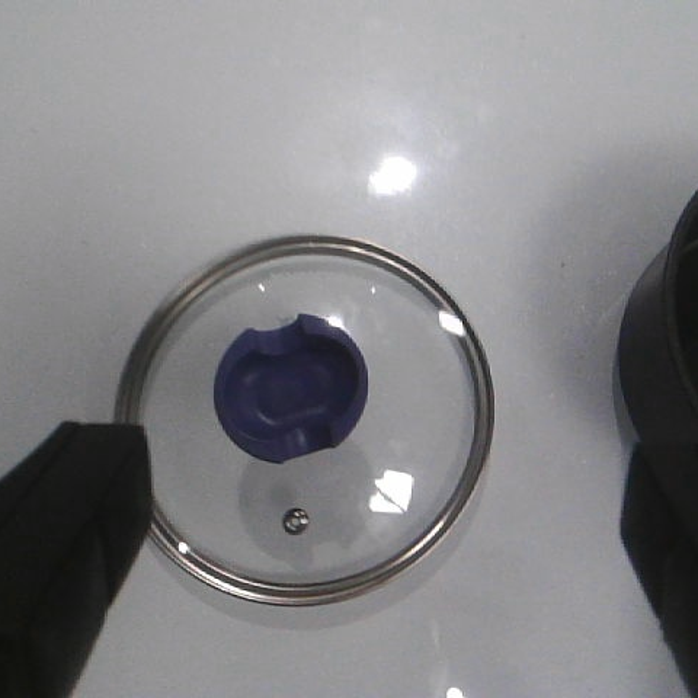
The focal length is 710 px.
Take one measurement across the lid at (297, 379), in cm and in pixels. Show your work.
Actual size ≈ 16.7 cm
Edge pixels: (256, 246), (363, 590)
Apparent size = sqrt((363 - 256)^2 + (590 - 246)^2) = 360 px
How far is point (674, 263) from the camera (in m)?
0.261
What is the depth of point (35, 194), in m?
0.371
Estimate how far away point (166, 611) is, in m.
0.311
